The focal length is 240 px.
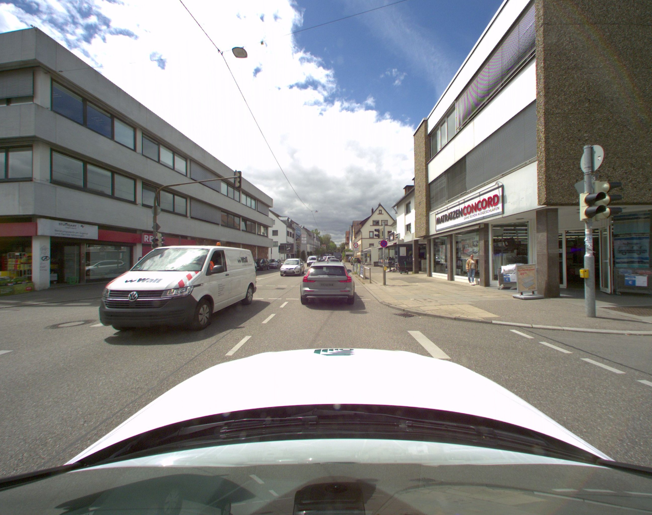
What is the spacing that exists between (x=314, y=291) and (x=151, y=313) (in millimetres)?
4055

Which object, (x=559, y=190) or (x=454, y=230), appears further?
(x=454, y=230)

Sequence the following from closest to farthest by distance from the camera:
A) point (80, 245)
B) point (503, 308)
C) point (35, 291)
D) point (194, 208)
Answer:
1. point (503, 308)
2. point (35, 291)
3. point (80, 245)
4. point (194, 208)

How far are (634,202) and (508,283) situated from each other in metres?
4.49

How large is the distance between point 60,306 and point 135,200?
10958 mm

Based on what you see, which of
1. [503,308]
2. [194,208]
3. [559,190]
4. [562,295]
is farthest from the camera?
[194,208]

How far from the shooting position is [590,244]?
18.3 ft

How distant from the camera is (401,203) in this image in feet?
108

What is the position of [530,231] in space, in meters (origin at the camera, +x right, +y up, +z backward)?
(8.25, 1.00, -10.08)

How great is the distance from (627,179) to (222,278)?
11.9 m

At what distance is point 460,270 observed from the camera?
15.3 meters

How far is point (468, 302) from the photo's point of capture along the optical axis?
7.58 m

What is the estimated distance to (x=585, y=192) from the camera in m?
5.62

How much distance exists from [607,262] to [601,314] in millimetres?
3834

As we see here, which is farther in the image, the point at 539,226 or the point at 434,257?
the point at 434,257

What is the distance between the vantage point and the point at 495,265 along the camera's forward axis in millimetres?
12102

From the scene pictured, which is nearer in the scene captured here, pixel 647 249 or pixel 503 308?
pixel 503 308

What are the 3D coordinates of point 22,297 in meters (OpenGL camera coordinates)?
(-12.84, -1.72, -10.15)

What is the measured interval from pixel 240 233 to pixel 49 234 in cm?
1974

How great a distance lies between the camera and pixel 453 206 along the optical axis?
13170mm

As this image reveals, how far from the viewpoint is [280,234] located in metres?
70.4

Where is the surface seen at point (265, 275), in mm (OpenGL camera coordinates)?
(-6102, -1763, -22869)

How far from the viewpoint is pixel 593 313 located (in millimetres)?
5747
